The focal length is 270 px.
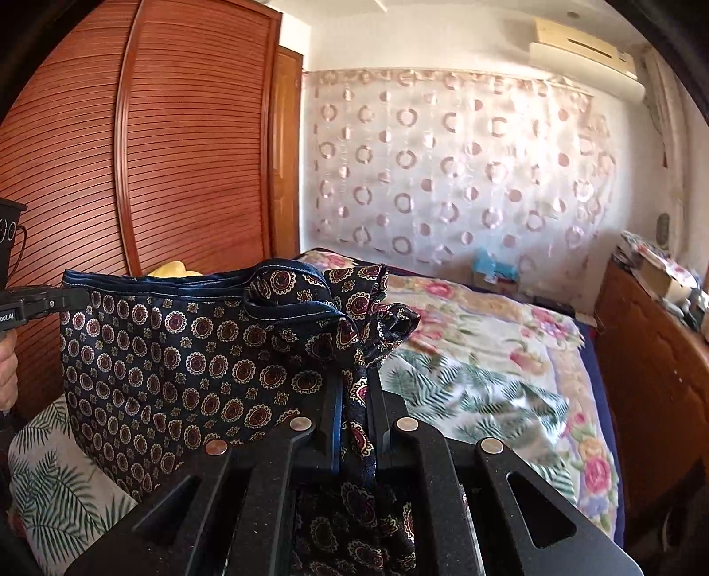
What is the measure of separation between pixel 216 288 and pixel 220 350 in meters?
0.04

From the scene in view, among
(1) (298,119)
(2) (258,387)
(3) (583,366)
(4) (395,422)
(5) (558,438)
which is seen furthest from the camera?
(1) (298,119)

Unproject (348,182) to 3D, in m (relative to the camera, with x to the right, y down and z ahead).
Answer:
(-0.036, -0.930, 1.988)

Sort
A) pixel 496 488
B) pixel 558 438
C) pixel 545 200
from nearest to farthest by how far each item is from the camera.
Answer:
pixel 496 488
pixel 558 438
pixel 545 200

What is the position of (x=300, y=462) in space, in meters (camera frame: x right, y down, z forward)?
(-0.014, 0.042, 0.062)

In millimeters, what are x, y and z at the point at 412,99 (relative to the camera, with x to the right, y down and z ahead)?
(422, -1425, 1515)

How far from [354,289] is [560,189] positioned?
6.404ft

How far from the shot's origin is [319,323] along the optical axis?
0.12 metres

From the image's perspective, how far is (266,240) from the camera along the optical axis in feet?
4.29

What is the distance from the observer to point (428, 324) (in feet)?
3.13

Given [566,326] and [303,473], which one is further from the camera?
[566,326]

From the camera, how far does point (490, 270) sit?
1.63 metres

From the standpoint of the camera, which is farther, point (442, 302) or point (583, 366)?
point (442, 302)

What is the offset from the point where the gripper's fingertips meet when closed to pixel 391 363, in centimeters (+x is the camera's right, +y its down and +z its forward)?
(9.7, 11.7, 54.3)

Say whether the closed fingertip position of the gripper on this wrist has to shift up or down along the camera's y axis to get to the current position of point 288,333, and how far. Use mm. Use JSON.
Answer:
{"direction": "up", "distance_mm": 22}

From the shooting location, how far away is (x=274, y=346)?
13.4 centimetres

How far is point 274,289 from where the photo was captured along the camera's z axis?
0.444 ft

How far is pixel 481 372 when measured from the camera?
0.68 m

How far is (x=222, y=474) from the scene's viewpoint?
0.05 meters

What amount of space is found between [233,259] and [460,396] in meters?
1.04

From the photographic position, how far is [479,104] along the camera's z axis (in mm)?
1339

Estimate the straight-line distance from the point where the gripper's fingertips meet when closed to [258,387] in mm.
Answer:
49

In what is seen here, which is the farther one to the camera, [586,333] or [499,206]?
[499,206]

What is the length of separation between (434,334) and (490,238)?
46.79 inches

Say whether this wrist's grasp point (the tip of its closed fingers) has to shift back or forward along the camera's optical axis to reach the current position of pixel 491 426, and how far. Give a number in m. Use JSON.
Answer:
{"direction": "forward", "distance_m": 0.386}

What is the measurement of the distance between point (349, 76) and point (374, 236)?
1352mm

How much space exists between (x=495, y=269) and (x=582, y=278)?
2.322 ft
